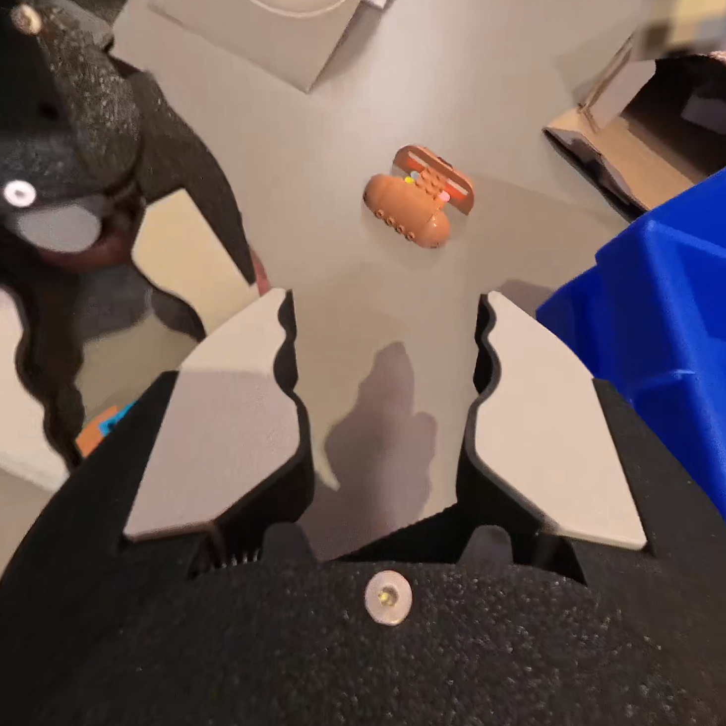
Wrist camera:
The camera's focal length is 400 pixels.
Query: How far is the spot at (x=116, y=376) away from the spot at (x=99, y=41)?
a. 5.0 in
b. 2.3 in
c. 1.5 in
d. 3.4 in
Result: a
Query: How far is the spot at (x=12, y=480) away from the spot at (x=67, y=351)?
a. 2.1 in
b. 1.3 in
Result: a
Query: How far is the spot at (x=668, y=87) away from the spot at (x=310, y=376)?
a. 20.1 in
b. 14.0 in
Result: a
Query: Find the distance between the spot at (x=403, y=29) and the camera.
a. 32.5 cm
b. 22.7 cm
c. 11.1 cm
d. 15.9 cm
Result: a
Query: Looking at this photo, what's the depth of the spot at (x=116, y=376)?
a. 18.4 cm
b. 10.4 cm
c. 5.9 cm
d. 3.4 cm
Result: a
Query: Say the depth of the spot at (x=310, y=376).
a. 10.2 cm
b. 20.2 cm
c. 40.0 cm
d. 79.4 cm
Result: b
